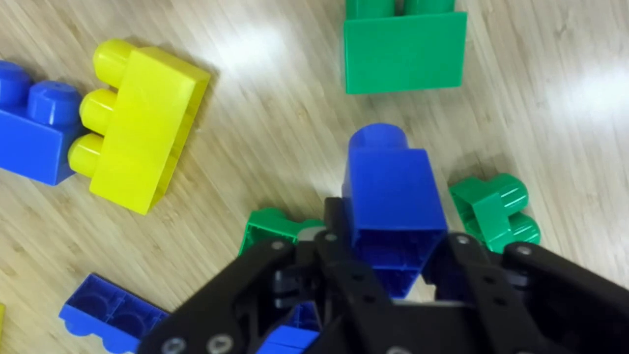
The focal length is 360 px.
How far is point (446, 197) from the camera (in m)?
0.26
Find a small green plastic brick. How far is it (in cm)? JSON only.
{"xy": [490, 202], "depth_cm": 22.3}
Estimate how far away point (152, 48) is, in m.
0.21
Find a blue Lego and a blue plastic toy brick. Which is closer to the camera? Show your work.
Blue Lego: pixel (391, 200), depth ≈ 13.7 cm
Blue plastic toy brick: pixel (40, 122), depth ≈ 21.1 cm
Depths: 13.7 < 21.1
Closer to the camera: blue Lego
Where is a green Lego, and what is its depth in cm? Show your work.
Pixel: (405, 49)
Endpoints: (345, 46), (464, 46)
Size in pixels = 464 − 345 = 119 px
Physical size ≈ 6.3 cm
Distance from the camera = focal length × physical size / size in pixels = 360 × 6.3 / 119 = 19.1 cm
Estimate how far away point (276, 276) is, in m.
0.11
